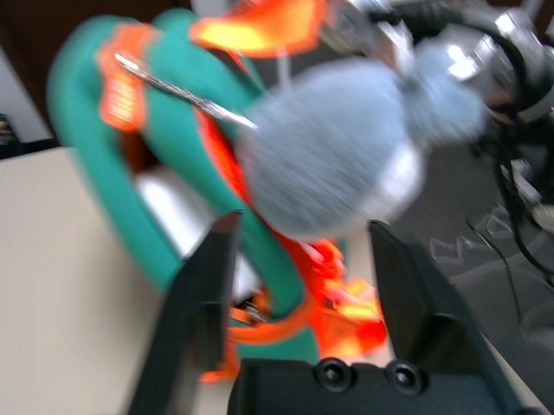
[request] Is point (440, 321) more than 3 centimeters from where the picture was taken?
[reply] yes
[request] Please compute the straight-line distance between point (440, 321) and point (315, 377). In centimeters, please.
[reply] ~4 centimeters
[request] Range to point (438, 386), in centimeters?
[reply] ~6 centimeters
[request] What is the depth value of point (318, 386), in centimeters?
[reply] ~6 centimeters
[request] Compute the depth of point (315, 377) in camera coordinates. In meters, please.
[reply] ~0.06 meters
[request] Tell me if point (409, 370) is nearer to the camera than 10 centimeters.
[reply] yes
